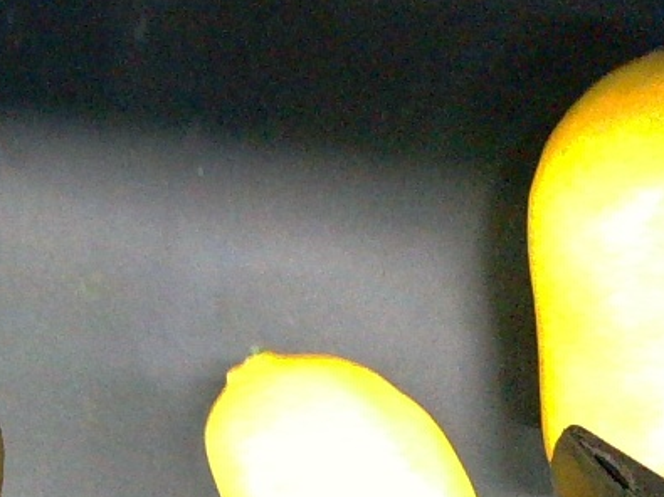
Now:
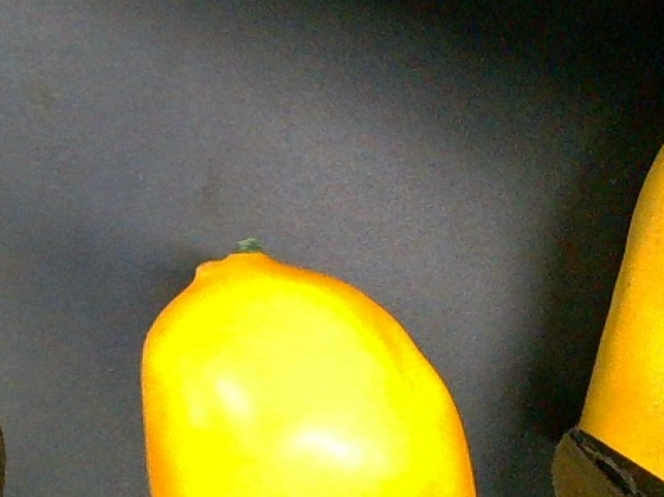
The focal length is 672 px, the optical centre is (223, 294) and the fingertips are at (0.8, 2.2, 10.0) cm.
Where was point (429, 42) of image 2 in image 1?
[349, 169]
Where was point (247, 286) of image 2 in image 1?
[267, 376]
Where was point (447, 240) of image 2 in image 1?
[404, 302]
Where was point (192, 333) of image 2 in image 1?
[238, 420]
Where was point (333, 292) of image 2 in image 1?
[331, 366]
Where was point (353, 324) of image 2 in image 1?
[353, 386]
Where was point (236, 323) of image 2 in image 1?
[265, 408]
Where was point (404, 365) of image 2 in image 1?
[396, 407]
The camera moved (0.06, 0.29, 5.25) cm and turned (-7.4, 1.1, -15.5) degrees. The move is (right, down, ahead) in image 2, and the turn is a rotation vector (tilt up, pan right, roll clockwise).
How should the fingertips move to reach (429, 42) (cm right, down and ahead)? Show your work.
Same point in image 1: (349, 169)
Lens distortion: small
With the camera's turn undone = (349, 169) rotated by (7.4, -1.1, 15.5) degrees = (381, 116)
Parallax in y = 116 - 42 = 74 px
Pixels from centre = 116 - 294 = -178 px
Depth = (focal length * move down - pixels from centre * move ahead) / parallax = (672 * 0.29 - (-178) * 5.25) / 74 = (194.88 - (-934.5)) / 74 = 1129.38 / 74 = 15.3 cm
Right of the camera = (x - centre x) * depth / focal length = (429 - 223) * 15.3 / 672 = 4.7 cm
Down from the camera = (y - centre y) * depth / focal length = (42 - 294) * 15.3 / 672 = -5.7 cm
Offset = (right, down, depth) - fingertips = (4.7, -5.7, 15.3) - (0.8, 2.2, 10.0) = (3.9, -7.9, 5.3) cm
Would closing now pinch that exact spot? no
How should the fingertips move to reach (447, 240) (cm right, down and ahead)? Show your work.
Same point in image 1: (404, 302)
Lens distortion: small
With the camera's turn undone = (404, 302) rotated by (7.4, -1.1, 15.5) degrees = (394, 263)
Parallax in x = 394 - 447 = -53 px
Pixels from centre = 394 - 223 = 171 px
Depth = (focal length * move right - pixels from centre * move ahead) / parallax = (672 * 0.06 - 171 * 5.25) / (-53) = (40.32 - 897.75) / (-53) = -857.43 / (-53) = 16.2 cm
Right of the camera = (x - centre x) * depth / focal length = (447 - 223) * 16.2 / 672 = 5.4 cm
Down from the camera = (y - centre y) * depth / focal length = (240 - 294) * 16.2 / 672 = -1.3 cm
Offset = (right, down, depth) - fingertips = (5.4, -1.3, 16.2) - (0.8, 2.2, 10.0) = (4.6, -3.5, 6.2) cm
Would closing now pinch that exact spot? no
